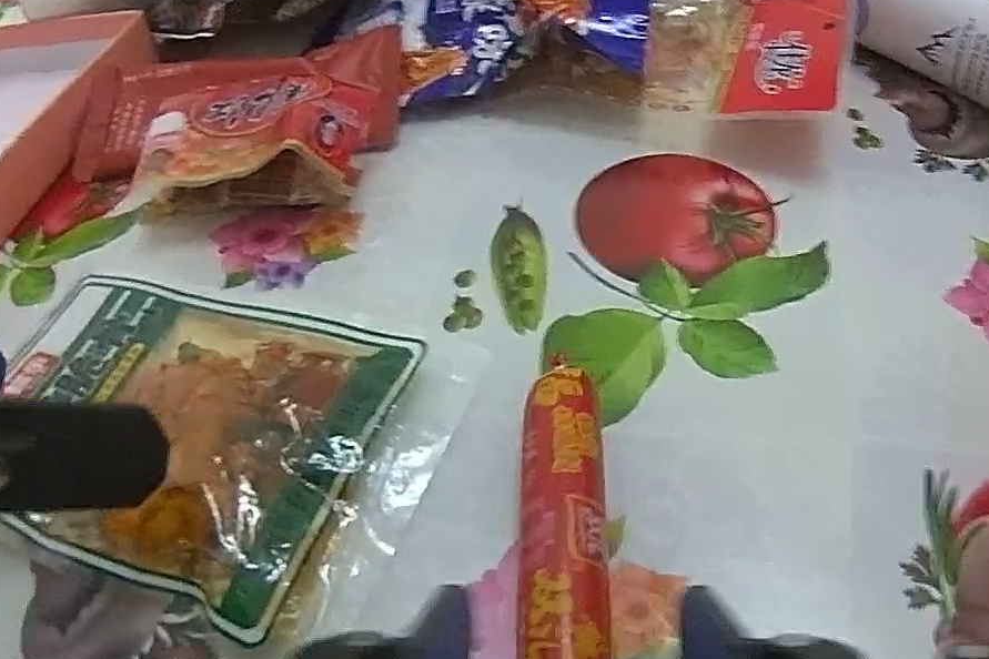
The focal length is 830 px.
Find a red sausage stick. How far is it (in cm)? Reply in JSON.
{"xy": [563, 576], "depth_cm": 14.1}
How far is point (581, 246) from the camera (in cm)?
26.4
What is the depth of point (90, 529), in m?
0.197
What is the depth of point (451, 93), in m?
0.306
